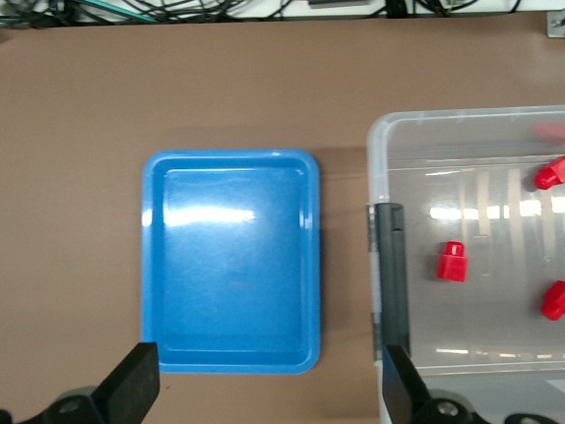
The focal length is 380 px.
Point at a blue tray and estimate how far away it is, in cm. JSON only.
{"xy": [233, 263], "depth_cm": 59.4}
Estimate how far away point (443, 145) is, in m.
0.53
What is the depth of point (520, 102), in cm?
59.3
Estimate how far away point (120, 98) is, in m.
0.60
